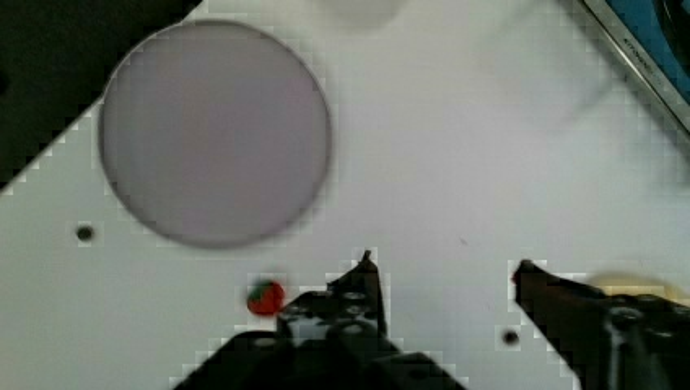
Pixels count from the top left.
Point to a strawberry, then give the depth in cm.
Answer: <267, 296>, 54.1 centimetres
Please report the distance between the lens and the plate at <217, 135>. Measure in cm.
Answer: 53.1 centimetres
